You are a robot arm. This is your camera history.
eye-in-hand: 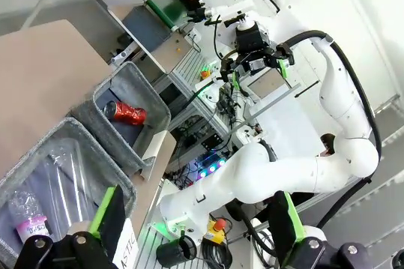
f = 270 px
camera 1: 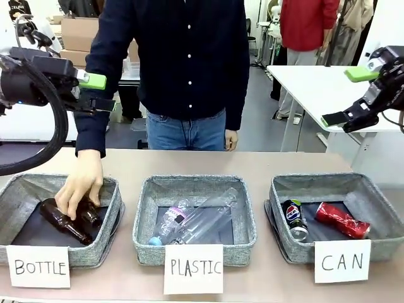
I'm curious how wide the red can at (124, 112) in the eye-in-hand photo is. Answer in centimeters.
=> 5.5
